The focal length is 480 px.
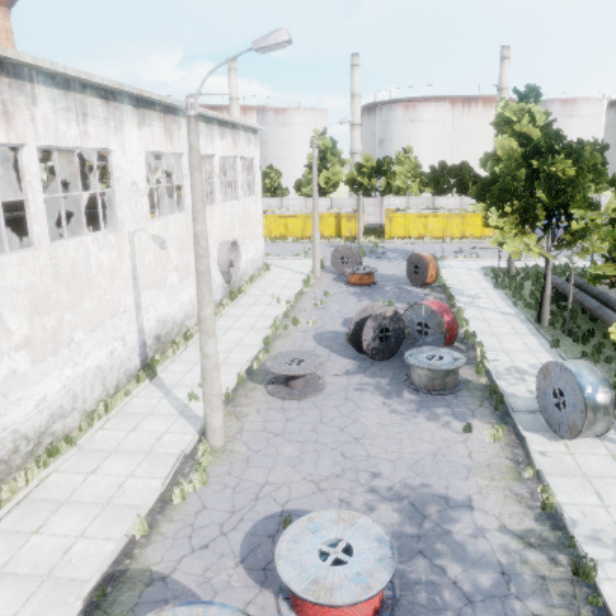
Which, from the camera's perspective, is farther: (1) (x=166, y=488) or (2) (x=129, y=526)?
(1) (x=166, y=488)

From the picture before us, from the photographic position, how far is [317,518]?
9449 millimetres

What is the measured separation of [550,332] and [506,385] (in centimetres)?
634

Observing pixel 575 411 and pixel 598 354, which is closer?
pixel 575 411

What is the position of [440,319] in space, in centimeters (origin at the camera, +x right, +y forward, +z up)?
(502, 1815, -39)

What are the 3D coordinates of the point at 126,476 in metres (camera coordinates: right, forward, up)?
(-4.44, 12.41, -4.09)

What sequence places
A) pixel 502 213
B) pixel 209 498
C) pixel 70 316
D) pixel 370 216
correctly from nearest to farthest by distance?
pixel 209 498, pixel 70 316, pixel 502 213, pixel 370 216

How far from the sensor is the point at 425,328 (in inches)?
741

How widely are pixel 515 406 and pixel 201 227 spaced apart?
10.8 metres

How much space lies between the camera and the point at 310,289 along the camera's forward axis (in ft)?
97.1

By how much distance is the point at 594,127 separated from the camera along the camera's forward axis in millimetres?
74817

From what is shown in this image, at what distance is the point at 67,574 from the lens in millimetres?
9615

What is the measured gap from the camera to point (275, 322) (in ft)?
73.0

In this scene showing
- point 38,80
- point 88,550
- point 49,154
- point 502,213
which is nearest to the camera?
point 88,550

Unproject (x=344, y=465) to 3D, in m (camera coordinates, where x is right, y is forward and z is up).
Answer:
(0.95, 12.45, -3.92)

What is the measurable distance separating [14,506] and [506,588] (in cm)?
1044

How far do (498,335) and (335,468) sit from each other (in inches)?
463

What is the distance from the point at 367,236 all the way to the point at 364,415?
37088 millimetres

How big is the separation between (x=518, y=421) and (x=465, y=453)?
2489 millimetres

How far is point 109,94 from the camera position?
50.6 feet

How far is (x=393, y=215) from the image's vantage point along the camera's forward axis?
46.9 metres

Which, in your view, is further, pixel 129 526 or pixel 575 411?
pixel 575 411

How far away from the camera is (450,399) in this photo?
15.6m
